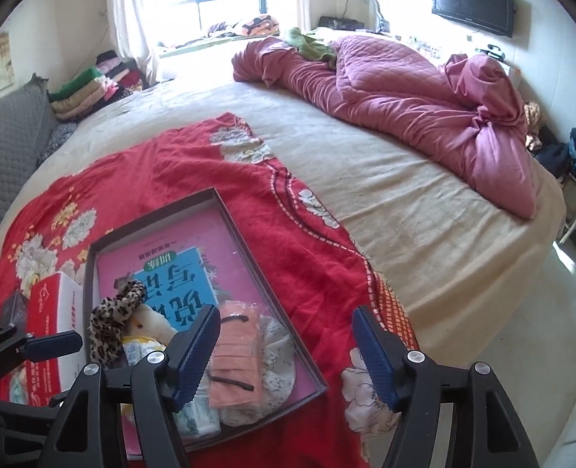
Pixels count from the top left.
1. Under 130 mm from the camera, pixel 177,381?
yes
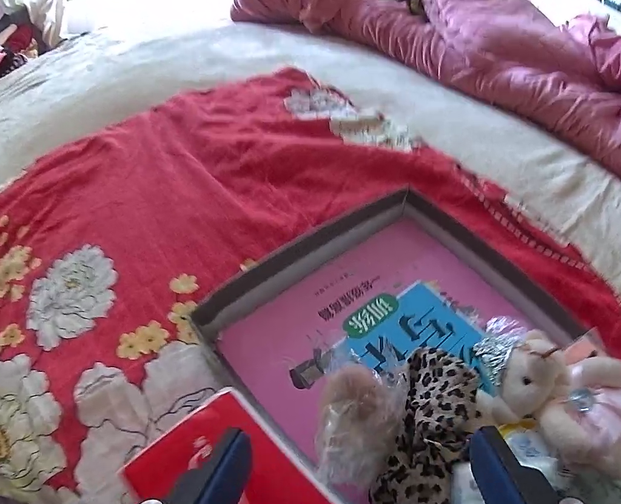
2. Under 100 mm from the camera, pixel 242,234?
no
